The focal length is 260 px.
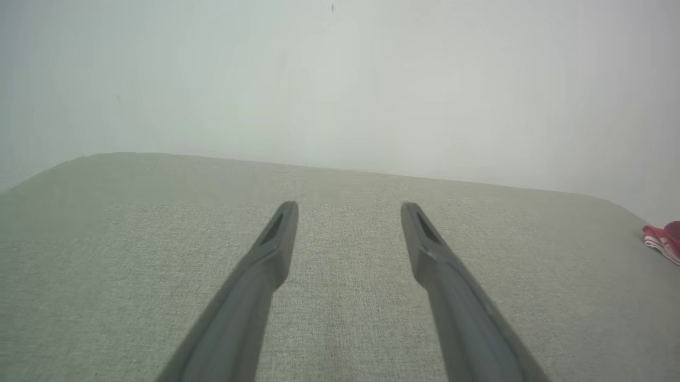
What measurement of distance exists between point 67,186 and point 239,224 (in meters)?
0.233

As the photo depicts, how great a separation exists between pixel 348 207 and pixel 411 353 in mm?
172

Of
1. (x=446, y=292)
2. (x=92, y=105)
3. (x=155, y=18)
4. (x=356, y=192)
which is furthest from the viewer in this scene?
(x=92, y=105)

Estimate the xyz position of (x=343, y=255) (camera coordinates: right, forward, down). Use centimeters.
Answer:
(0.2, 24.6, 7.2)

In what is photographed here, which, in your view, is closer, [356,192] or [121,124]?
[356,192]

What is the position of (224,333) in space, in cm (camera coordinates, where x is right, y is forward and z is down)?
(-2.5, 5.6, 3.4)

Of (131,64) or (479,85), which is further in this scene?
(479,85)

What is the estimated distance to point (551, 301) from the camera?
9.17 inches

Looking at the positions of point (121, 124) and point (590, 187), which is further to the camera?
point (590, 187)

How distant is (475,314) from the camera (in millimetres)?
62

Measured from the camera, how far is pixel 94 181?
1.031 feet

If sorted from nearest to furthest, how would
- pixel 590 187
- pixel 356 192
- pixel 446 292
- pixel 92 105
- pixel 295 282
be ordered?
pixel 446 292 < pixel 295 282 < pixel 356 192 < pixel 92 105 < pixel 590 187

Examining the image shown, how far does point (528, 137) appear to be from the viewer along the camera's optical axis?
2.128 ft

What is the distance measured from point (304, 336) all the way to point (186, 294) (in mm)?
96

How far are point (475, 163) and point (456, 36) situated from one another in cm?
30.8

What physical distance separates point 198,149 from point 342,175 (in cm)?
36.4

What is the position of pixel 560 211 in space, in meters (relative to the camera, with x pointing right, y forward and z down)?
(0.340, 0.395, 0.049)

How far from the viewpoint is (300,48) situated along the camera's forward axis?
1.649 feet

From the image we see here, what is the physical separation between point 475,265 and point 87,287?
33.6 centimetres

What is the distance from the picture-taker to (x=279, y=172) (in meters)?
0.385

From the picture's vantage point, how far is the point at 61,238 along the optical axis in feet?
0.739

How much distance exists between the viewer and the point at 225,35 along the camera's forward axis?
479 mm

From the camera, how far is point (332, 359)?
16.9cm
